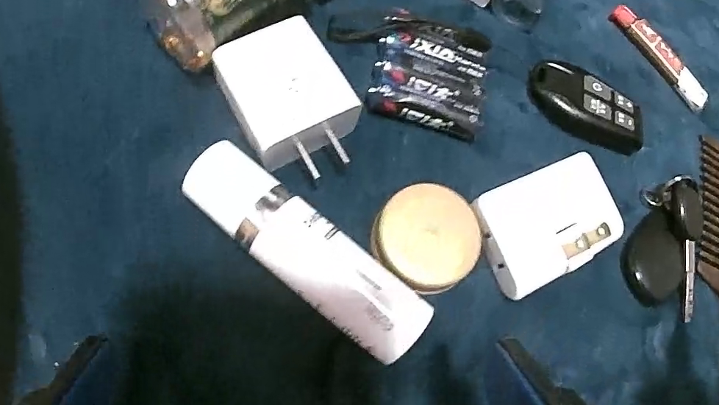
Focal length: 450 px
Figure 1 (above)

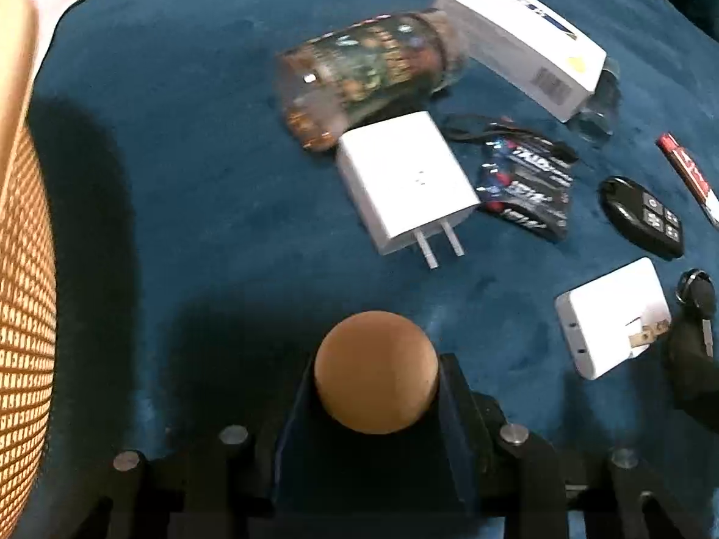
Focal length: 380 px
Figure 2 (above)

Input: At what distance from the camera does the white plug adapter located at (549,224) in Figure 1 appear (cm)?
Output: 15.7 centimeters
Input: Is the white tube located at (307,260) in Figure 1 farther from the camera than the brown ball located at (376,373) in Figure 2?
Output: Yep
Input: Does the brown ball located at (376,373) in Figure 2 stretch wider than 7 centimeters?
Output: Nope
